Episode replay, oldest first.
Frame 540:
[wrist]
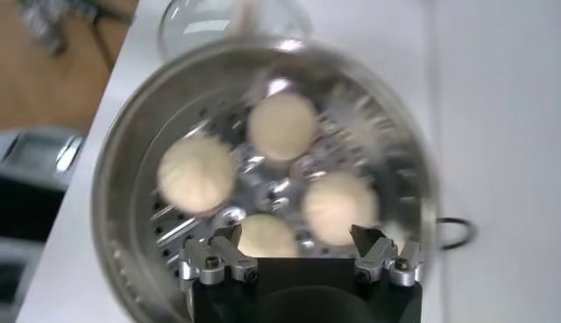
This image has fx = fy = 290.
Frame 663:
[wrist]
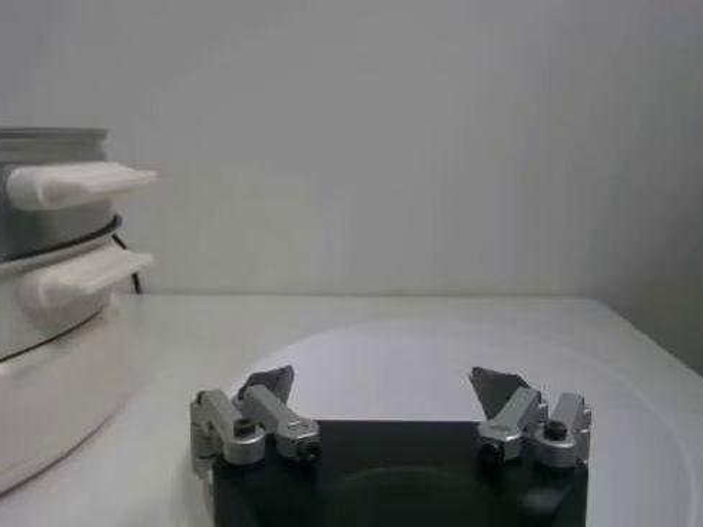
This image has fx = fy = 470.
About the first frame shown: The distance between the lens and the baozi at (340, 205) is 27.3 centimeters.
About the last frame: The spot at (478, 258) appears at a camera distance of 63.3 centimeters.
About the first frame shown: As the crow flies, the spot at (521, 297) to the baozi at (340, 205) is 42.5 centimeters.
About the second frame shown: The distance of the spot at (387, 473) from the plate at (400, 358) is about 31.1 centimeters.
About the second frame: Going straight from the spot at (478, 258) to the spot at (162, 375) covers 41.5 centimeters.
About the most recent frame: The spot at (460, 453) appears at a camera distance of 14.6 centimeters.
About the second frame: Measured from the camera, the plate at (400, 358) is 44.4 centimeters away.
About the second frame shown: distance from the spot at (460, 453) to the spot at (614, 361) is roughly 38.7 centimeters
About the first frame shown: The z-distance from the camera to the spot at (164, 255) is 28.2 centimeters.
